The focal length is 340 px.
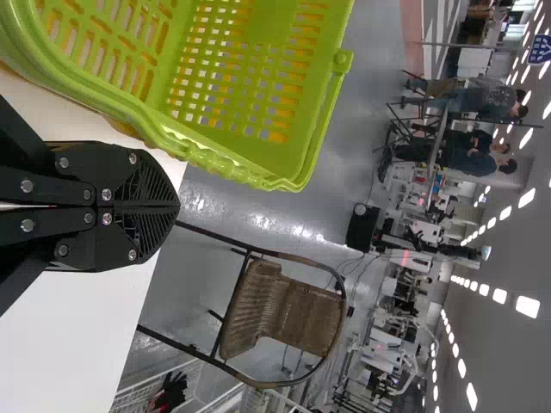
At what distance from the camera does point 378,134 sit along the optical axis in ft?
14.65

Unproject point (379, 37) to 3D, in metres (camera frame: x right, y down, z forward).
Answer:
(1.054, -1.770, 3.556)

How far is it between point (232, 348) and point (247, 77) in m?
1.27

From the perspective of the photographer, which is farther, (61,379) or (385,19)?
(385,19)

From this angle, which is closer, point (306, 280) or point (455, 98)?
point (306, 280)

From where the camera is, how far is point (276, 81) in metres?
0.34

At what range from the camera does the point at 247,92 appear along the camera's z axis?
34.7cm

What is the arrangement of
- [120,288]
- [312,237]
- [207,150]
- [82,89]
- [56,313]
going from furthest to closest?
[312,237] → [120,288] → [56,313] → [207,150] → [82,89]

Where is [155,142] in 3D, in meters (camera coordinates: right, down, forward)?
(-0.058, -0.029, 0.158)

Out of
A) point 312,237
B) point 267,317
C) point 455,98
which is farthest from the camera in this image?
point 455,98

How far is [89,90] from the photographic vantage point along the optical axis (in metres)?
0.12

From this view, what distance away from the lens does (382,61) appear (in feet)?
12.64

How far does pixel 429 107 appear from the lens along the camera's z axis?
5.39 meters

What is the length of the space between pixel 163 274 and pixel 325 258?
2.48m

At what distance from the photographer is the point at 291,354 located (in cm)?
368.1

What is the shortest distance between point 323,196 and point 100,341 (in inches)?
111.63

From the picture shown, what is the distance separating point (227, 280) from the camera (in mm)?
2035

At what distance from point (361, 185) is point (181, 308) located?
313.1 cm

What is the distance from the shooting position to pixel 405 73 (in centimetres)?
499.6

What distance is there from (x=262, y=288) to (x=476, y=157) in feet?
15.69

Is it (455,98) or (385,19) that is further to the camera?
(455,98)

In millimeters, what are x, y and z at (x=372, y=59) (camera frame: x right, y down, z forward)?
(962, -1502, 3491)

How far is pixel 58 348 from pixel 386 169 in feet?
17.86
